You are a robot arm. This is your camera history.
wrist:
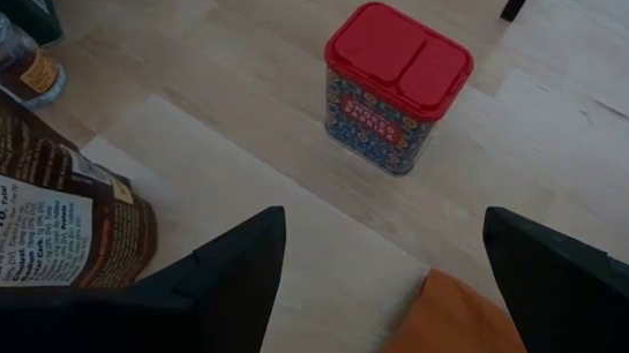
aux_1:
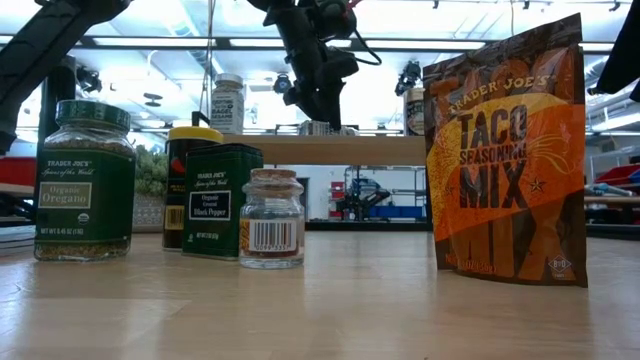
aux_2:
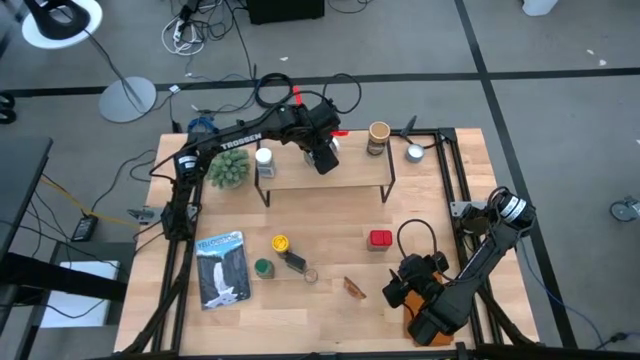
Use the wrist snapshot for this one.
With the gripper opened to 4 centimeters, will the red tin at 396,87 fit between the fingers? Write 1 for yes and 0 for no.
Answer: 0
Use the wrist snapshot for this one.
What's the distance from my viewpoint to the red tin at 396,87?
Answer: 17.9 centimeters
